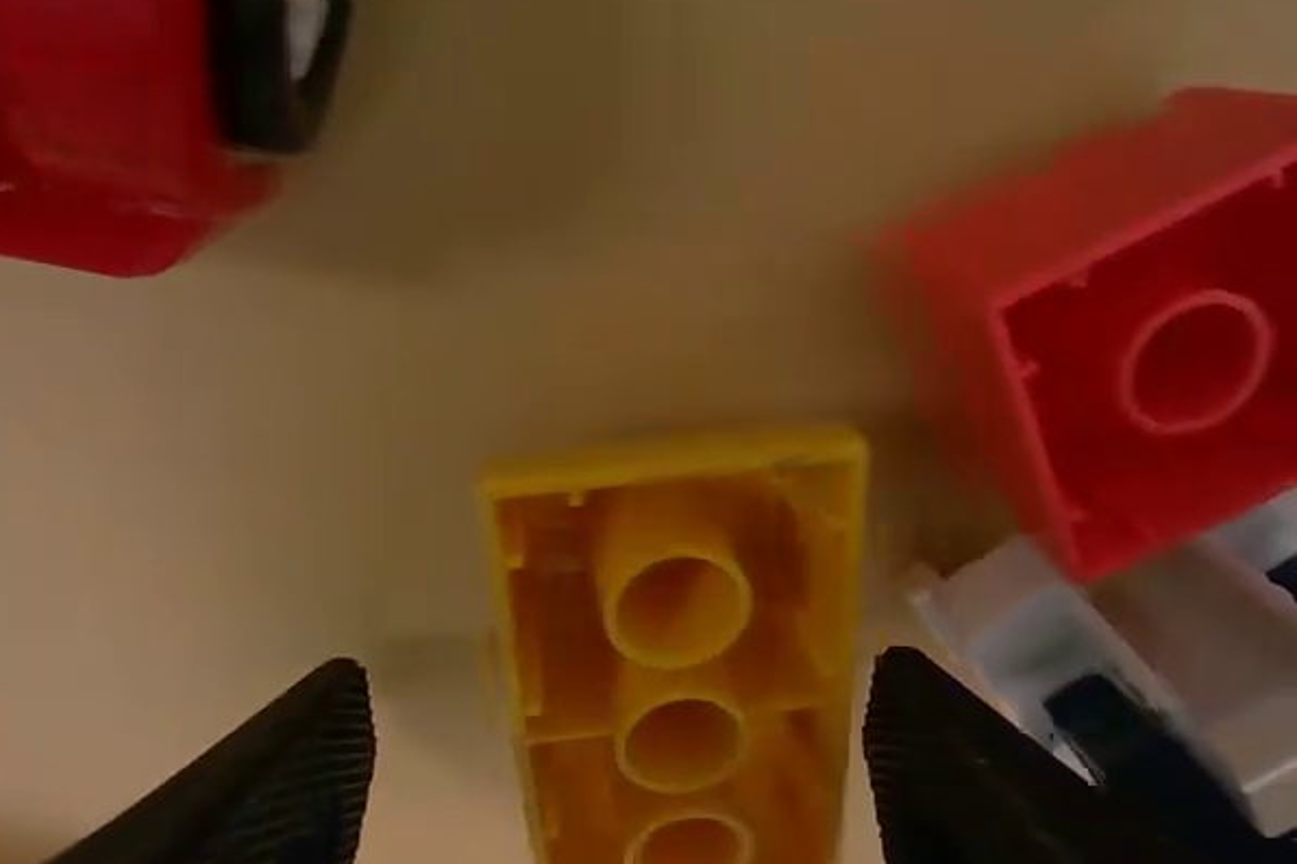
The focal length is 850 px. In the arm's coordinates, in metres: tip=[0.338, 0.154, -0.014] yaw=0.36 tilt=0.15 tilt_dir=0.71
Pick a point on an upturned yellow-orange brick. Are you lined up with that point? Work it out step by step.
Upturned yellow-orange brick: pixel (682, 751)
Where the gripper would land: (623, 701)
Error right in the picture ~ 0.004 m
Error up in the picture ~ 0.003 m
Picture right, in the arm's axes = (cos(yaw), sin(yaw)) = (cos(0.36), sin(0.36)) = (0.936, 0.352)
Picture up, in the arm's axes = (-sin(yaw), cos(yaw)) = (-0.352, 0.936)
Move = error right * picture right + error up * picture up = 0.004 * (0.936, 0.352) + 0.003 * (-0.352, 0.936) = (0.003, 0.004) m
Goal = tip + move = (0.338, 0.154) + (0.003, 0.004) = (0.341, 0.158) m
Length of the move = sqrt(0.003**2 + 0.004**2) = 0.005 m
Lined up (within 0.02 m)? 0.005 < 0.02, so yes
